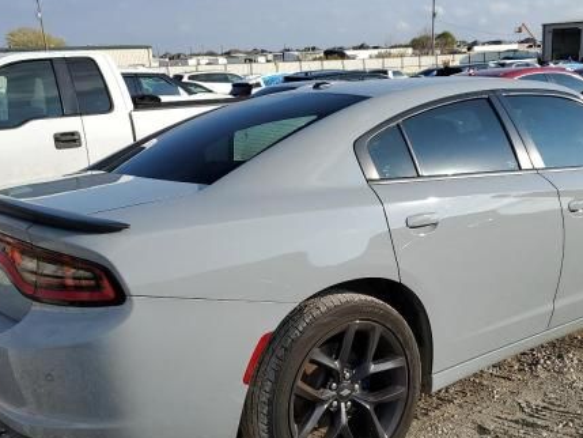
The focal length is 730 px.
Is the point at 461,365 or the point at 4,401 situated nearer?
the point at 4,401

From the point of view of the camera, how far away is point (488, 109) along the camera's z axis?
3451 millimetres

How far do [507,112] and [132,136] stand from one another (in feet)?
13.9

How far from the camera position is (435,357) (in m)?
3.06

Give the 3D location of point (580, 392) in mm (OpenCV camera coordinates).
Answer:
(1453, 869, 3528)

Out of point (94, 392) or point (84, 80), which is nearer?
point (94, 392)

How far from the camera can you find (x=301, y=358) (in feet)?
8.48

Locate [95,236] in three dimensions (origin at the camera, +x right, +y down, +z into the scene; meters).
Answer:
(-0.62, 0.06, 2.37)

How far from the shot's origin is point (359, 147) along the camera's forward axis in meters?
2.97

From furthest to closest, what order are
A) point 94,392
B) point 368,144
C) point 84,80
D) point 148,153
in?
1. point 84,80
2. point 148,153
3. point 368,144
4. point 94,392

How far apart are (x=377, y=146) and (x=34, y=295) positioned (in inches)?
56.5

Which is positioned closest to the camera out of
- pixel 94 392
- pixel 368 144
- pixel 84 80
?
pixel 94 392

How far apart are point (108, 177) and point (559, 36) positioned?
2664 inches

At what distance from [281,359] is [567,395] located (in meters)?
1.74

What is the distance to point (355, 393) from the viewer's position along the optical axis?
111 inches

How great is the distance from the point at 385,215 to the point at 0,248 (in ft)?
4.62

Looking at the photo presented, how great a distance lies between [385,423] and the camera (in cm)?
289

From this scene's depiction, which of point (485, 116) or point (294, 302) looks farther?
point (485, 116)

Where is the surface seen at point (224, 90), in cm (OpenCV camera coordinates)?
(-174, -339, 1964)

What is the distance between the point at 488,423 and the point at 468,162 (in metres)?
1.21

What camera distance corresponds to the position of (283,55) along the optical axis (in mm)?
77605

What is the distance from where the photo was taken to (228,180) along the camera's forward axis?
8.99 feet

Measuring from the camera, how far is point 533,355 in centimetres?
402
